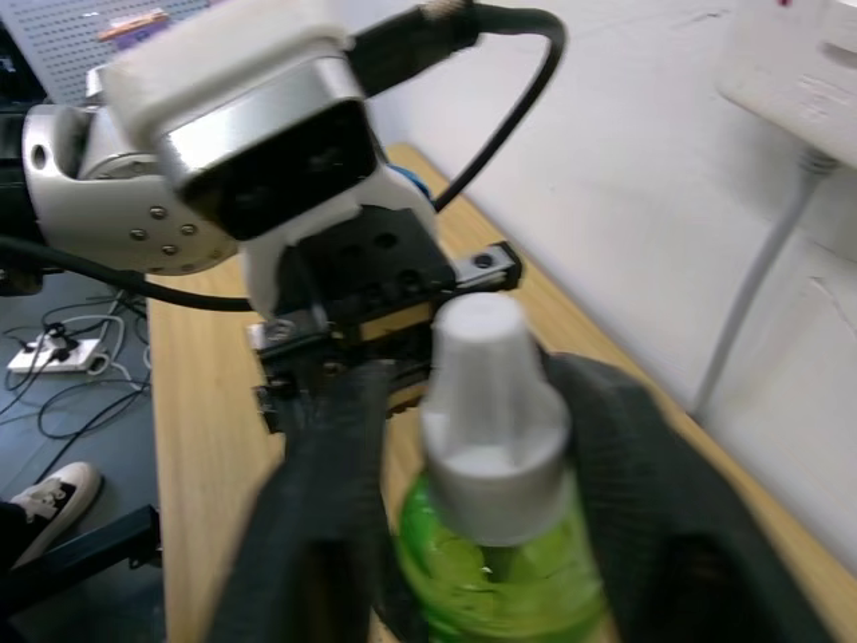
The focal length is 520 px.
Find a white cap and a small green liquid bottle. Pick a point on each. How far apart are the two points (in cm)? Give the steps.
White cap: at (496, 425), depth: about 8.6 cm
Small green liquid bottle: at (506, 476), depth: about 8.4 cm
Offset in the image plane: about 0.8 cm
Depth offset = 8.6 - 8.4 = 0.2 cm
Straight-line distance = sqrt(offset in the image plane^2 + depth offset^2) = sqrt(0.8^2 + 0.2^2) = 0.8 cm
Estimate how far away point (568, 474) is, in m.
0.088
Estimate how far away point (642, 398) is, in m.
0.078
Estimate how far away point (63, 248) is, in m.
0.181
